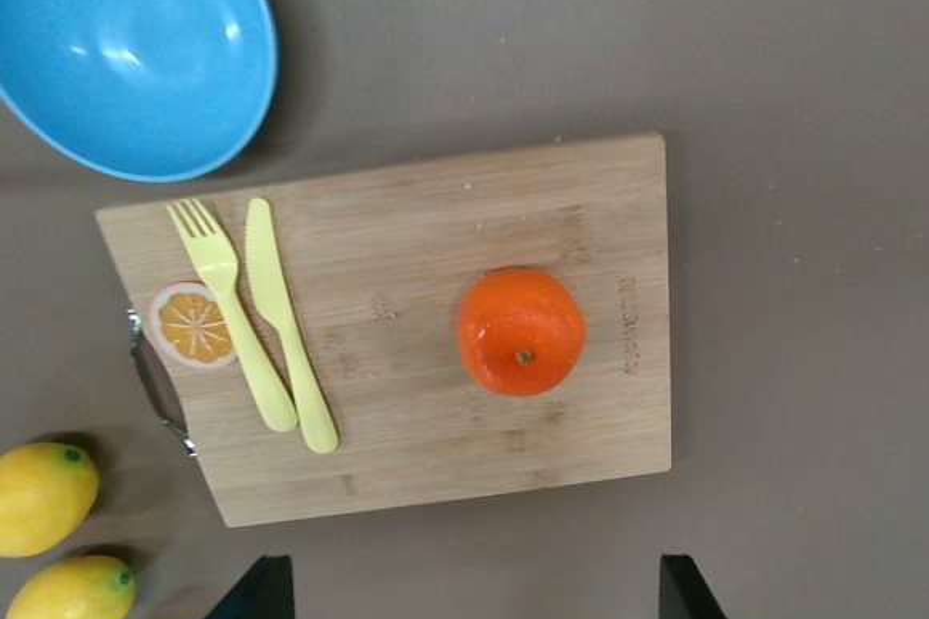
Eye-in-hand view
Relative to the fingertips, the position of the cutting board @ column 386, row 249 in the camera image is higher.
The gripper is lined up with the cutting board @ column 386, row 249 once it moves 2.7 inches to the left and 3.7 inches up.
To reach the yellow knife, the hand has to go left.
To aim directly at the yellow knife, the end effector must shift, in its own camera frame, up.
